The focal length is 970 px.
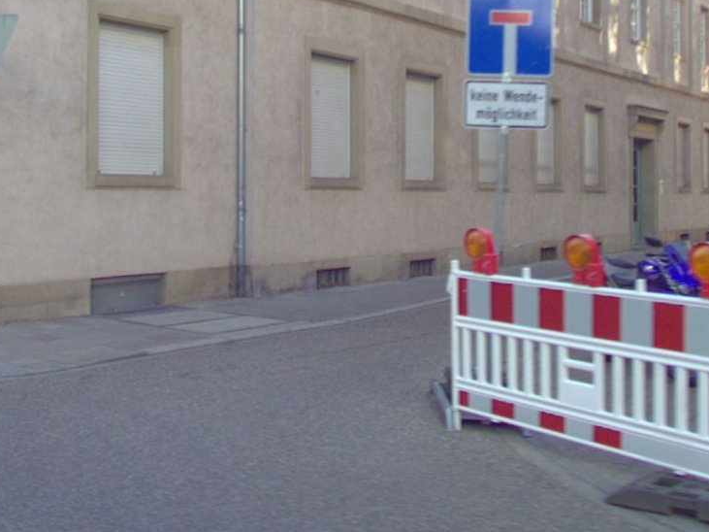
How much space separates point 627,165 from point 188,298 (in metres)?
17.3

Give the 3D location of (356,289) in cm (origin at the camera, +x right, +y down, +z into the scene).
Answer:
(4, 38, 1683)

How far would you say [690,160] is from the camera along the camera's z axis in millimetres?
32470

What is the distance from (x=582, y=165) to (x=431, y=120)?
23.8 ft

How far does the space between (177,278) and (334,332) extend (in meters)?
2.83

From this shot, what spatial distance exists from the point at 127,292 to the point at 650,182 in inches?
813

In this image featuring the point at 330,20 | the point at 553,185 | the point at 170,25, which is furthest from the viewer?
the point at 553,185

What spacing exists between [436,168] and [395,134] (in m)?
1.77

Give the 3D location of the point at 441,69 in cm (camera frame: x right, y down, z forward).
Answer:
(173, -376, 1893)

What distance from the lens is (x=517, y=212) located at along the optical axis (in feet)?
72.0

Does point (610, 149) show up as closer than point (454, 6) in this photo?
No

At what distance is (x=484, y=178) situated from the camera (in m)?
21.0

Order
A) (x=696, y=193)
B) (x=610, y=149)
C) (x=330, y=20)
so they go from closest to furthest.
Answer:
(x=330, y=20) < (x=610, y=149) < (x=696, y=193)

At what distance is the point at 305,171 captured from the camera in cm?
1549

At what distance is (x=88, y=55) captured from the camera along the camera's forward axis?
12117 mm

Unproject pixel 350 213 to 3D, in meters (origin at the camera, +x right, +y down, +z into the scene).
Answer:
(-0.06, -0.89, 16.62)

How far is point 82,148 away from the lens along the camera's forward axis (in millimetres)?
12133

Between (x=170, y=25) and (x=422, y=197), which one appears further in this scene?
(x=422, y=197)

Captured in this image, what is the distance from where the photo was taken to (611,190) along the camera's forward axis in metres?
26.6

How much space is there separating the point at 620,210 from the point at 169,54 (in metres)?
17.1

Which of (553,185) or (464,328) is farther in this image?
(553,185)

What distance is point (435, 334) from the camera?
11.6 metres

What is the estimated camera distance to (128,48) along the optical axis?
509 inches
